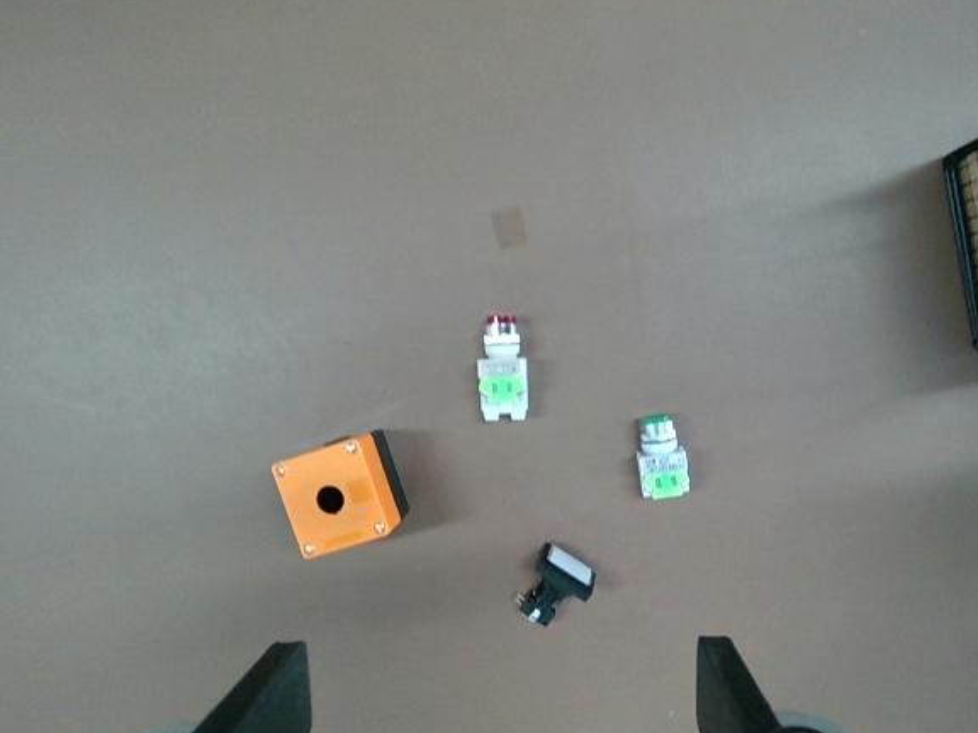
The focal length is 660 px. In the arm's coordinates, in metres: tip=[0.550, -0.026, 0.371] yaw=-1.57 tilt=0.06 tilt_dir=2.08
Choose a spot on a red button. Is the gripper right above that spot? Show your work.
Red button: at (501, 374)
Spot straight below the gripper: (560, 428)
Error right in the image ≈ -0.044 m
Error up in the image ≈ 0.047 m
Image right, in the arm's axes = (cos(yaw), sin(yaw)) = (cos(-1.57), sin(-1.57)) = (0.001, -1.000)
Image up, in the arm's axes = (-sin(yaw), cos(yaw)) = (1.000, 0.001)
Move = error right · image right + error up · image up = -0.044 · (0.001, -1.000) + 0.047 · (1.000, 0.001) = (0.047, 0.044) m
New position = tip + move = (0.550, -0.026) + (0.047, 0.044) = (0.597, 0.018) m
Length of the move = √(0.047² + 0.044²) = 0.064 m
Lined up (within 0.02 m)? 0.064 ≥ 0.02, so no
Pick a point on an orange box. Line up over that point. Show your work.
Orange box: at (340, 492)
Spot straight below the gripper: (560, 428)
Error right in the image ≈ -0.166 m
Error up in the image ≈ -0.040 m
Image right, in the arm's axes = (cos(yaw), sin(yaw)) = (cos(-1.57), sin(-1.57)) = (0.001, -1.000)
Image up, in the arm's axes = (-sin(yaw), cos(yaw)) = (1.000, 0.001)
Move = error right · image right + error up · image up = -0.166 · (0.001, -1.000) + (-0.040) · (1.000, 0.001) = (-0.040, 0.166) m
New position = tip + move = (0.550, -0.026) + (-0.040, 0.166) = (0.510, 0.140) m
Length of the move = √((-0.040)² + 0.166²) = 0.171 m
Already lined up (within 0.02 m)? 0.171 ≥ 0.02, so no
